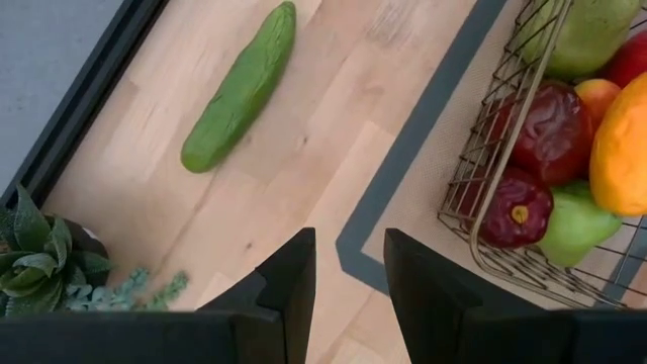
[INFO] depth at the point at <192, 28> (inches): 11.4
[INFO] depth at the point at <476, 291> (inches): 2.5
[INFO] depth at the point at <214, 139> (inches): 10.5
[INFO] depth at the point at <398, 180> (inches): 12.3
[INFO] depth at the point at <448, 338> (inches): 2.7
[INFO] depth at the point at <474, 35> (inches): 12.2
